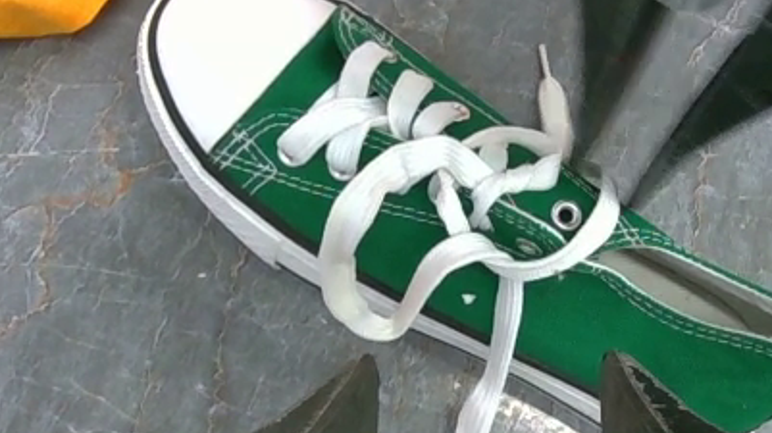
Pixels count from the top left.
With the gripper at the image centre, which of its sides is more likely to bump the white toe cap seen at column 230, row 25, left or right?
(a) left
(b) right
Answer:
a
The white toe cap seen at column 230, row 25 sits toward which compass direction, west or east, if this photo was taken with the camera level and looking north?
(a) west
(b) east
Answer:
a
